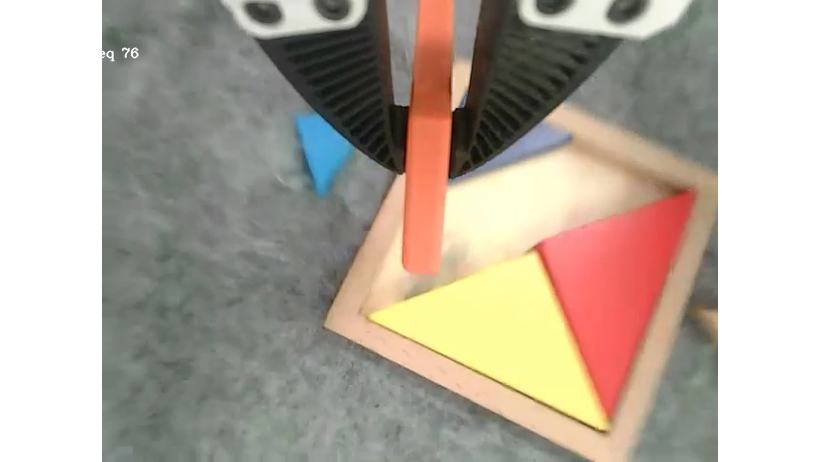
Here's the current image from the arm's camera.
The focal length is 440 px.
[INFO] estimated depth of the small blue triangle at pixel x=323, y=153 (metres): 0.186
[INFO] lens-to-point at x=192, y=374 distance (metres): 0.176
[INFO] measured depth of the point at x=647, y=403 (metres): 0.171
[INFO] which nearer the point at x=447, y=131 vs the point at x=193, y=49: point at x=447, y=131
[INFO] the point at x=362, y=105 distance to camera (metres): 0.098
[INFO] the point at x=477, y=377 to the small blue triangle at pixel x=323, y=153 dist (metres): 0.111
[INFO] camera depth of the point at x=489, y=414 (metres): 0.176
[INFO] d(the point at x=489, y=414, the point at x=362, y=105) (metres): 0.134
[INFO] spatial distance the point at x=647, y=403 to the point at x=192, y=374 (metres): 0.180
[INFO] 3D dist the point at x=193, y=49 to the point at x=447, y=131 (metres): 0.153
